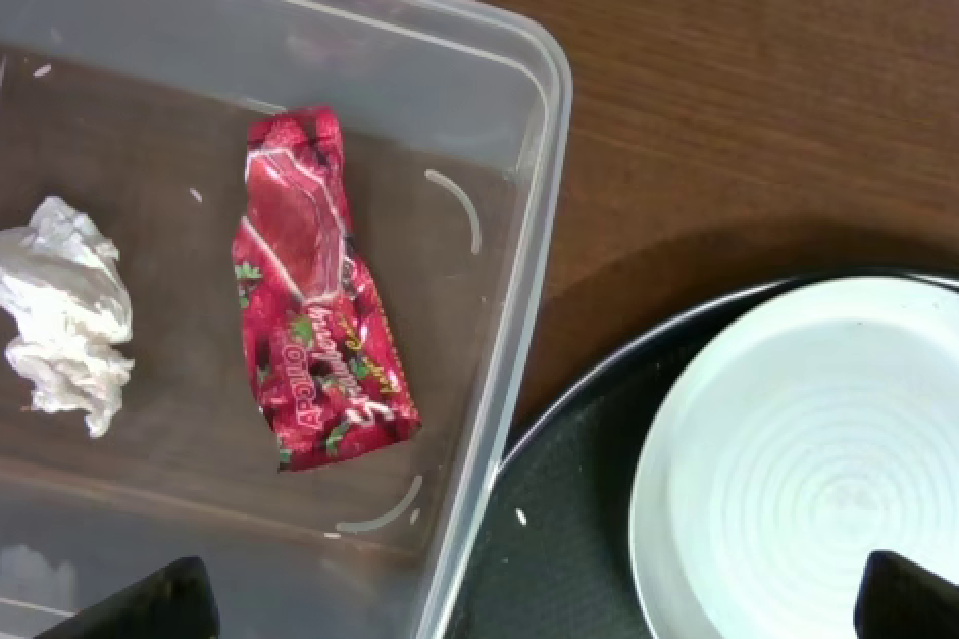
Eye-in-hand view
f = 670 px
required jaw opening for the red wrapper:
49 mm
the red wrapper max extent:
130 mm
